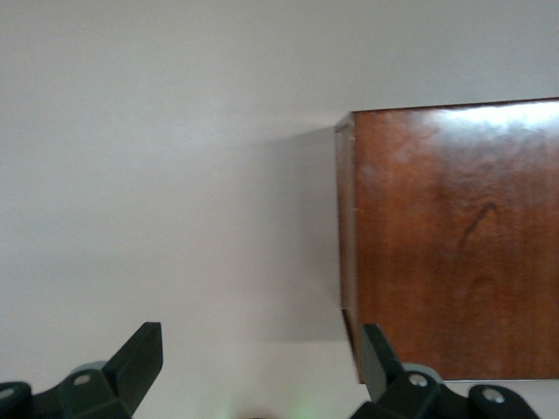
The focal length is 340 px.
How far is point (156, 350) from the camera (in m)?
0.146
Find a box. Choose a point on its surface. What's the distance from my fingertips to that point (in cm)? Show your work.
Where the fingertips would meet: pixel (261, 341), depth ≈ 16.4 cm
Box: pixel (454, 236), depth ≈ 39.8 cm
Forward = object depth − fingertip depth = 39.8 − 16.4 = 23.4 cm
Right of the fingertips ≈ 21.4 cm
Down from the fingertips ≈ -3.5 cm
Straight-line distance = √(forward² + right² + down²) = √(23.4² + 21.4² + (-3.5)²) = 31.9 cm
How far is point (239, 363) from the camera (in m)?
0.678
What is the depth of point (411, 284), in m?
0.411
